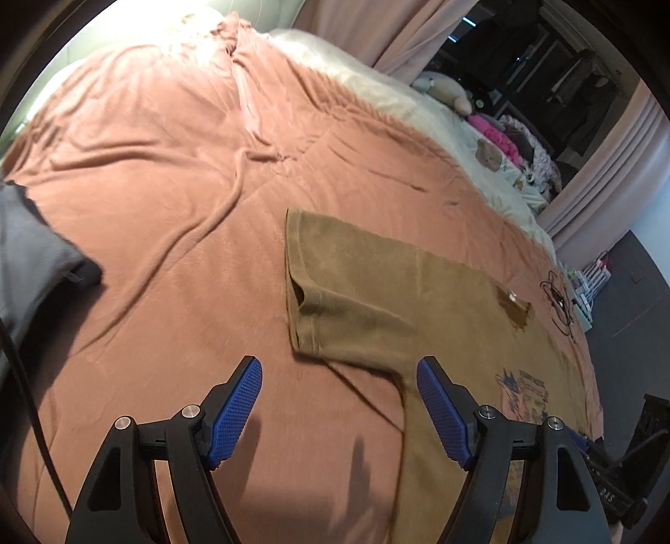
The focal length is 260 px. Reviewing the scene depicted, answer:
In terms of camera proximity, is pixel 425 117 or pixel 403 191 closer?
pixel 403 191

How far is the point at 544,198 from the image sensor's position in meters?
1.213

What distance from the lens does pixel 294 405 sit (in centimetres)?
18.0

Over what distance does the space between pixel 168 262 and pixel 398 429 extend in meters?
0.254

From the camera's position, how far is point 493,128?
1.176 meters

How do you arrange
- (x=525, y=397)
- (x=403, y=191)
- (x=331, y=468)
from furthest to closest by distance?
(x=403, y=191) → (x=525, y=397) → (x=331, y=468)

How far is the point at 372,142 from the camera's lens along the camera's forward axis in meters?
0.583

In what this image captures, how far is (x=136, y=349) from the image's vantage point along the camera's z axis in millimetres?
144

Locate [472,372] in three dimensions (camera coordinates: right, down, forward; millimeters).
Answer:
(170, 100, 276)

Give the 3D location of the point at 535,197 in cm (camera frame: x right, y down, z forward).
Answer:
(129.1, -60.8, 121.6)

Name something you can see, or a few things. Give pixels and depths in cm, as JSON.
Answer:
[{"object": "mustard t-shirt", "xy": [460, 334], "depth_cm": 30.6}]

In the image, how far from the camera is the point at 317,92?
0.549 metres

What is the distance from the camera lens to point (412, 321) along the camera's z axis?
10.96 inches

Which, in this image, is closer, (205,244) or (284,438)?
(284,438)

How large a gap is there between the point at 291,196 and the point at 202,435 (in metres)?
0.320

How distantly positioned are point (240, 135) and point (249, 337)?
1.122 ft

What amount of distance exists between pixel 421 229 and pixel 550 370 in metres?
0.418

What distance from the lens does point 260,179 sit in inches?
12.80
